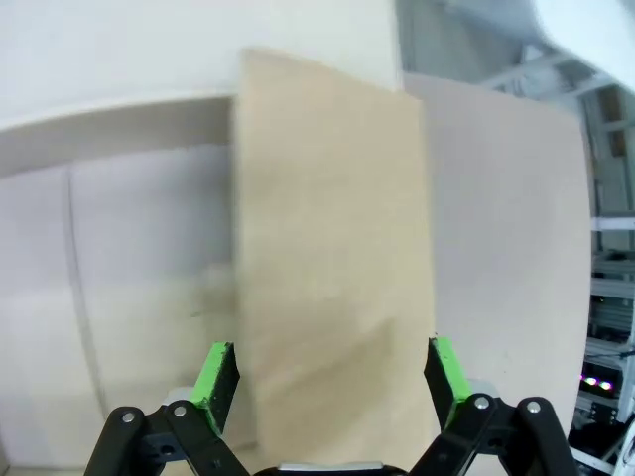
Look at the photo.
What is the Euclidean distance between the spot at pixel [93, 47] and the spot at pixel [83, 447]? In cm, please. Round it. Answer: 32
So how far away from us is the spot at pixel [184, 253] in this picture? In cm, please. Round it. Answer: 25
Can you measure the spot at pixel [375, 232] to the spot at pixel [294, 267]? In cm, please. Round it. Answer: 5
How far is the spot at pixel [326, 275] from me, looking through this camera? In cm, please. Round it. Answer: 16
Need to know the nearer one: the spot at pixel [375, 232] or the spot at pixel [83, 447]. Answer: spot at pixel [375, 232]
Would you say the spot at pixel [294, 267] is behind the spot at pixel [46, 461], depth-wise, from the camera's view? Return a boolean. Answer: false
